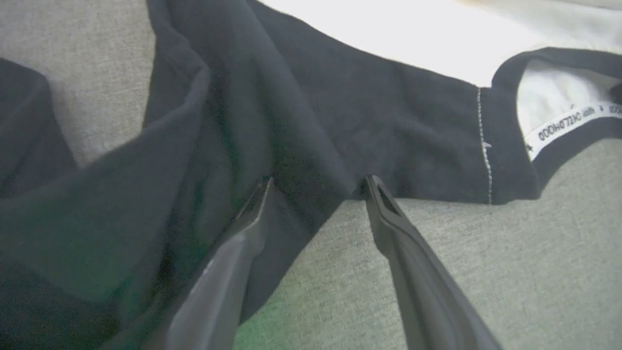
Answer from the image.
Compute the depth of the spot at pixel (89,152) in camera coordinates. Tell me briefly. Somewhere near 10.6 centimetres.
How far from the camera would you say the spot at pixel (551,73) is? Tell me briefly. About 14.6 centimetres.
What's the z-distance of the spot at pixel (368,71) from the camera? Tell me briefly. The camera is 13.1 centimetres from the spot at pixel (368,71).
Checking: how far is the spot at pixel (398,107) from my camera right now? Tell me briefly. Somewhere near 13.0 centimetres.
